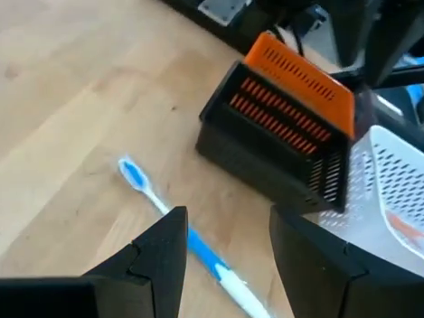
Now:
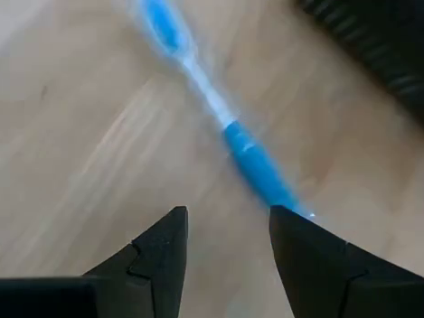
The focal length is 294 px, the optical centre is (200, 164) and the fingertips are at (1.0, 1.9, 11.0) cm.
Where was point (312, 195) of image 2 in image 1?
[224, 251]
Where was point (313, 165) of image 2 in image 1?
[221, 235]
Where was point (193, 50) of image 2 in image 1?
[149, 184]
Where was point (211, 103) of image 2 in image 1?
[160, 208]
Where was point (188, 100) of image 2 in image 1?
[149, 209]
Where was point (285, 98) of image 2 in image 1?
[200, 201]
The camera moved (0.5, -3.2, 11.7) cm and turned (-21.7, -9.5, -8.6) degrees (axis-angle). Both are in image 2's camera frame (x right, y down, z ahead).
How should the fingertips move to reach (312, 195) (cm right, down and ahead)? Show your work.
Match in image 1: (224, 251)
Lens distortion: small
Corrected for the turn = (224, 251) rotated by (21.7, 9.5, 8.6) degrees = (268, 144)
Disparity in y = 144 - 195 = -51 px
Pixels from centre = 144 - 164 = -20 px
Depth = (focal length × move down - pixels from centre × move ahead) / disparity = (294 × (-3.2) - (-20) × 11.7) / (-51) = (-940.8 - (-234)) / (-51) = -706.8 / (-51) = 13.9 cm
Right of the camera = (x - centre x) × depth / focal length = (312 - 200) × 13.9 / 294 = 5.3 cm
Down from the camera = (y - centre y) × depth / focal length = (195 - 164) × 13.9 / 294 = 1.5 cm
Offset = (right, down, depth) - fingertips = (5.3, 1.5, 13.9) - (1.0, 1.9, 11.0) = (4.3, -0.4, 2.9) cm
Between the fingers? no
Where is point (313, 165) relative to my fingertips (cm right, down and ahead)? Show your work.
Match in image 1: (221, 235)
Lens distortion: small
Corrected for the turn = (221, 235) rotated by (21.7, 9.5, 8.6) degrees = (268, 129)
Disparity in x = 268 - 313 = -45 px
Pixels from centre = 268 - 200 = 68 px
Depth = (focal length × move right - pixels from centre × move ahead) / disparity = (294 × 0.5 - 68 × 11.7) / (-45) = (147 - 795.6) / (-45) = -648.6 / (-45) = 14.4 cm
Right of the camera = (x - centre x) × depth / focal length = (313 - 200) × 14.4 / 294 = 5.5 cm
Down from the camera = (y - centre y) × depth / focal length = (165 - 164) × 14.4 / 294 = 0.0 cm
Offset = (right, down, depth) - fingertips = (5.5, 0.0, 14.4) - (1.0, 1.9, 11.0) = (4.5, -1.9, 3.4) cm
Between the fingers? no
